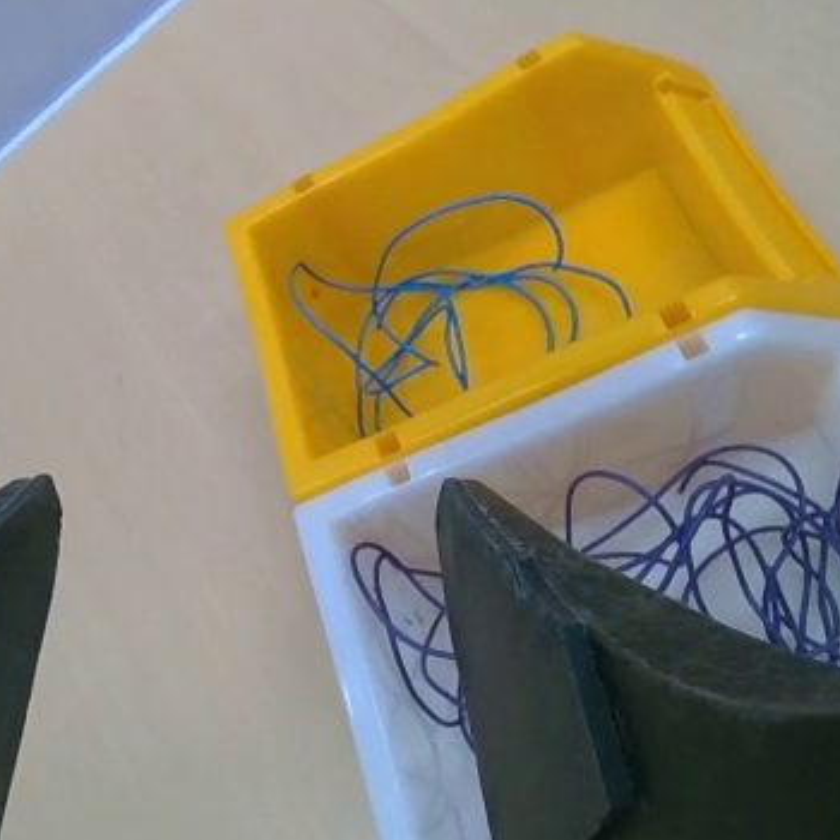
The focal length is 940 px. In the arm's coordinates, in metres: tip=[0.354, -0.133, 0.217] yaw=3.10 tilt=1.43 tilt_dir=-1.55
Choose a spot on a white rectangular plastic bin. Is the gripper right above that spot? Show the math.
White rectangular plastic bin: at (829, 392)
Spot straight below the gripper: (545, 716)
Gap right in the picture ≈ 0.103 m
Gap up in the picture ≈ 0.075 m
Picture right, in the arm's axes = (cos(yaw), sin(yaw)) = (cos(3.10), sin(3.10)) = (-0.999, 0.042)
Picture up, in the arm's axes = (-sin(yaw), cos(yaw)) = (-0.042, -0.999)
Move = gap right × picture right + gap up × picture up = 0.103 × (-0.999, 0.042) + 0.075 × (-0.042, -0.999) = (-0.106, -0.071) m
Target = tip + move = (0.354, -0.133) + (-0.106, -0.071) = (0.248, -0.204) m
Distance to move = √((-0.106)² + (-0.071)²) = 0.128 m
Lined up (within 0.02 m)? 0.128 ≥ 0.02, so no
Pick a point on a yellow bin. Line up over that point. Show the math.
Yellow bin: at (608, 133)
Spot straight below the gripper: (545, 716)
Gap right in the picture ≈ 0.062 m
Gap up in the picture ≈ 0.194 m
Picture right, in the arm's axes = (cos(yaw), sin(yaw)) = (cos(3.10), sin(3.10)) = (-0.999, 0.042)
Picture up, in the arm's axes = (-sin(yaw), cos(yaw)) = (-0.042, -0.999)
Move = gap right × picture right + gap up × picture up = 0.062 × (-0.999, 0.042) + 0.194 × (-0.042, -0.999) = (-0.070, -0.191) m
Target = tip + move = (0.354, -0.133) + (-0.070, -0.191) = (0.284, -0.324) m
Distance to move = √((-0.070)² + (-0.191)²) = 0.203 m
Already lined up (within 0.02 m)? 0.203 ≥ 0.02, so no
